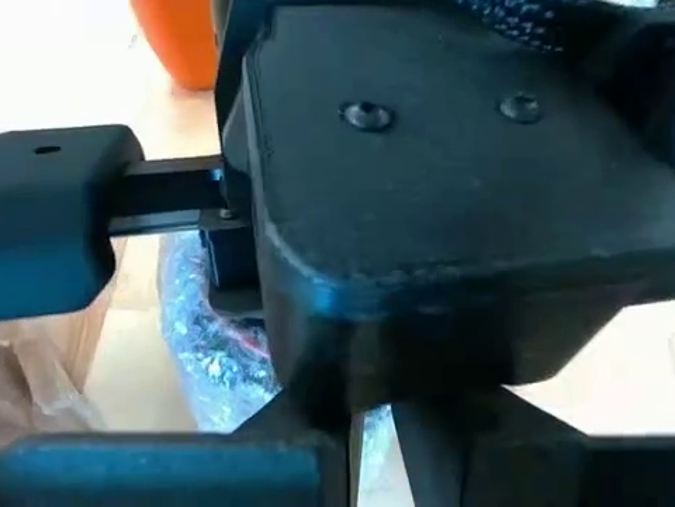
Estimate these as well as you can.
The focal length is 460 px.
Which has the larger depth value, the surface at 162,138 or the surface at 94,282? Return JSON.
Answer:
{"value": "surface at 162,138"}
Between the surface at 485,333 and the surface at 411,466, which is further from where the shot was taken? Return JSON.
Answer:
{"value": "surface at 411,466"}
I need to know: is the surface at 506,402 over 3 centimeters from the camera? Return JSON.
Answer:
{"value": true}
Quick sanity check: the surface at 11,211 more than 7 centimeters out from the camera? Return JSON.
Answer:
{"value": true}
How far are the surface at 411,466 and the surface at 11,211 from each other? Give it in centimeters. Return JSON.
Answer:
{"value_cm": 9.1}
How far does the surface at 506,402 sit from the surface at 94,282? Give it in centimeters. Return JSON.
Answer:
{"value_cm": 8.3}
